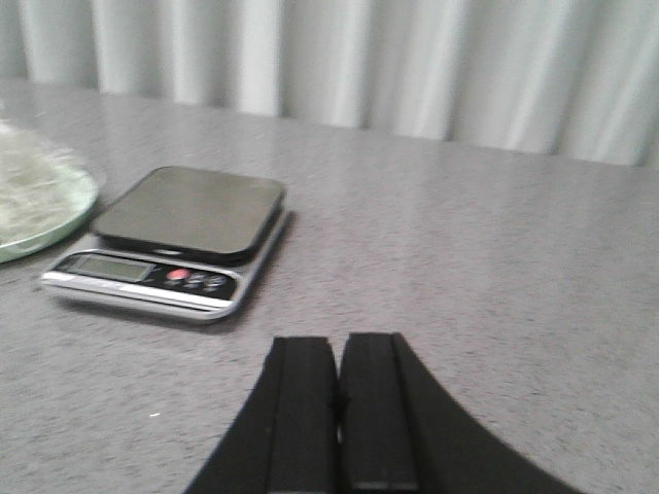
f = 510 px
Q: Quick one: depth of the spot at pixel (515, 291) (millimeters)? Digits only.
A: 450
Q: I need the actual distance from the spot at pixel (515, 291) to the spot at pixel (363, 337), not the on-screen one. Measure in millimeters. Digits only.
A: 376
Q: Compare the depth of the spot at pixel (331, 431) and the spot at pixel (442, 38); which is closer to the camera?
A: spot at pixel (331, 431)
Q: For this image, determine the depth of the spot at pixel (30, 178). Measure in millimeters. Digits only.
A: 442
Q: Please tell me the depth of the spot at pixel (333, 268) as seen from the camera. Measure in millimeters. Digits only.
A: 454
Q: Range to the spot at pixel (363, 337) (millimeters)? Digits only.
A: 109
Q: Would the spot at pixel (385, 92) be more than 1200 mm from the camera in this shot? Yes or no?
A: No.
